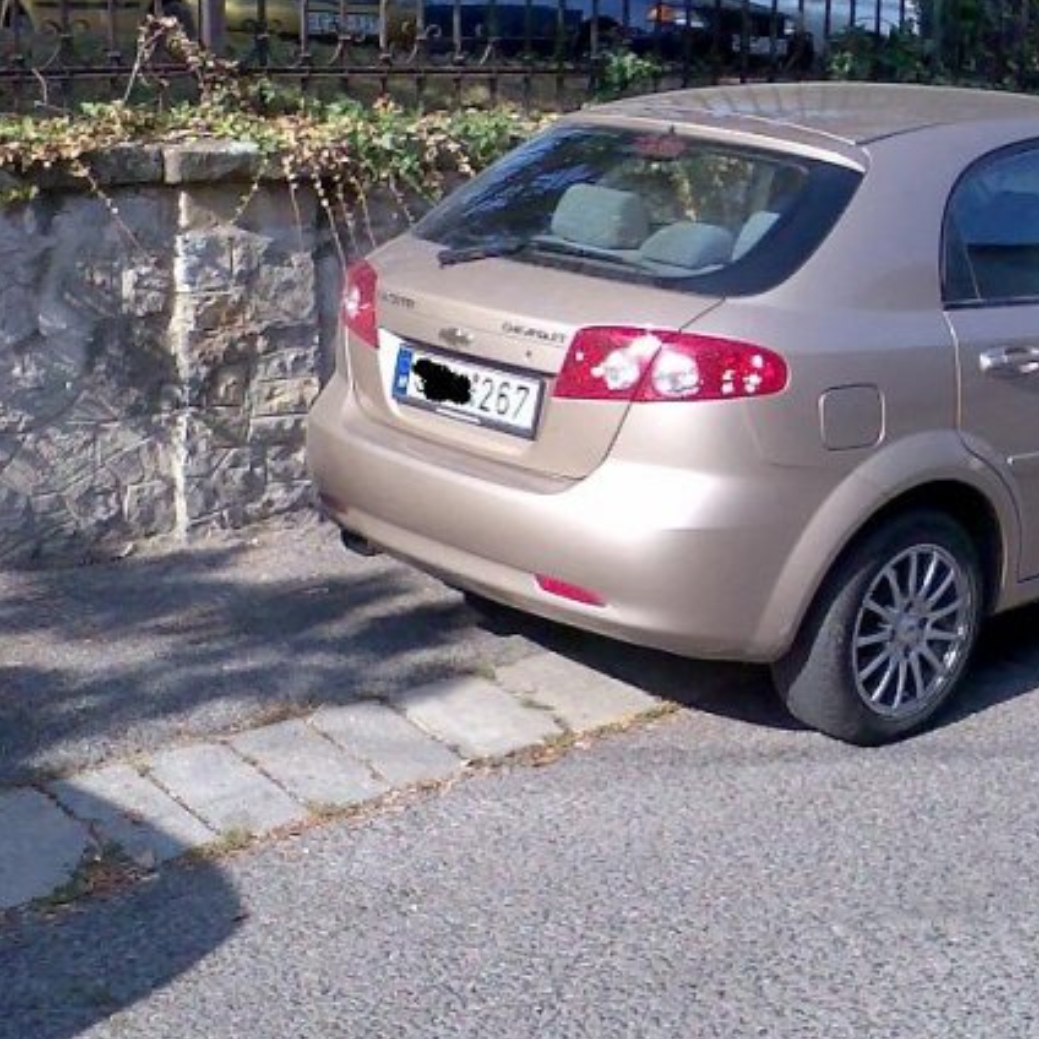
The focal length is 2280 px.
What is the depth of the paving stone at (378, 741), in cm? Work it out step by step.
Opposite edges: (309, 719), (464, 765)
Physical span ≈ 41.5 cm
Apparent span = sqrt((464 - 309)^2 + (765 - 719)^2) = 162 px
Depth = focal length * physical span / apparent span = 2280 * 41.5 / 162 = 584.1 cm
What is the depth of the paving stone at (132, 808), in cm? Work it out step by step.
Opposite edges: (49, 788), (213, 840)
Physical span ≈ 40.3 cm
Apparent span = sqrt((213 - 49)^2 + (840 - 788)^2) = 172 px
Depth = focal length * physical span / apparent span = 2280 * 40.3 / 172 = 534.2 cm
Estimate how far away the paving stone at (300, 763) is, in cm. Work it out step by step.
Opposite edges: (231, 741), (387, 790)
Physical span ≈ 40.6 cm
Apparent span = sqrt((387 - 231)^2 + (790 - 741)^2) = 164 px
Depth = focal length * physical span / apparent span = 2280 * 40.6 / 164 = 564.4 cm
